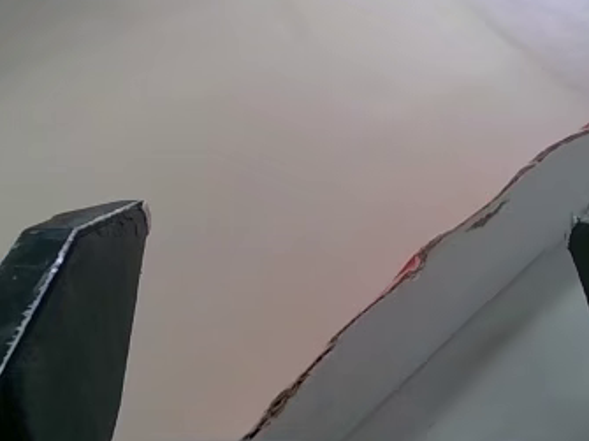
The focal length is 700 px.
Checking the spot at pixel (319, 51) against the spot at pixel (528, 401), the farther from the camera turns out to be the spot at pixel (319, 51).
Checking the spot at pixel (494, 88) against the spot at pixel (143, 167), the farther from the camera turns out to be the spot at pixel (494, 88).
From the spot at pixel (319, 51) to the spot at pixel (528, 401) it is 16.5 centimetres.
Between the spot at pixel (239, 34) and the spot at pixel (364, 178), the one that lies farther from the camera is the spot at pixel (239, 34).
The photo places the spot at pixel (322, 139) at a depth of 26.8 centimetres.
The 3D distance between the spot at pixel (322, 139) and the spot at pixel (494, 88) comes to 8.6 centimetres.
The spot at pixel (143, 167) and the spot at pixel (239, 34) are 8.5 centimetres apart.
